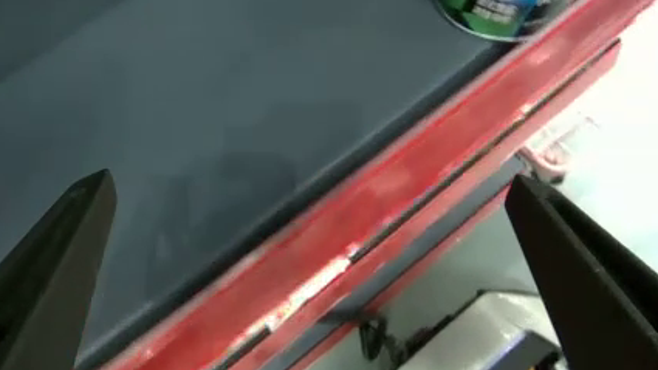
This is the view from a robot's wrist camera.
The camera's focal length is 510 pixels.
The range from the camera to pixel (198, 96) is 0.234 meters.
The camera is separated from pixel (254, 23) by 0.249 meters.
Pixel (420, 274) lies at roughly 1.160 meters from the camera.
Taking depth into account, pixel (115, 358) and pixel (198, 96) are 0.121 meters apart.
